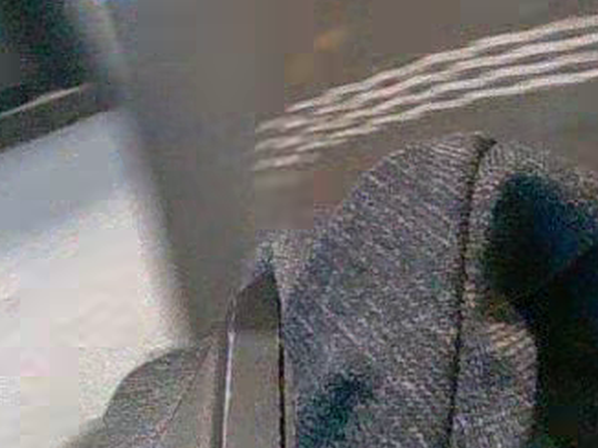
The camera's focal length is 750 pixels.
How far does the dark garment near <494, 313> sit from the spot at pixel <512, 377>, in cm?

0.6 centimeters.

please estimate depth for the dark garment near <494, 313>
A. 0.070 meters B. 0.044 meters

A. 0.070 meters

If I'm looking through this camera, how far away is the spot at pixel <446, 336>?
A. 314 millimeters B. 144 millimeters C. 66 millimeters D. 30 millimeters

C. 66 millimeters

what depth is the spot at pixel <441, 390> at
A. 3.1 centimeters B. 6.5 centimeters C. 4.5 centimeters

B. 6.5 centimeters

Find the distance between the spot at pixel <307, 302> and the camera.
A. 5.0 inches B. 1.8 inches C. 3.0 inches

C. 3.0 inches

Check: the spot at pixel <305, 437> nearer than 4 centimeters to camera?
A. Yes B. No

B. No

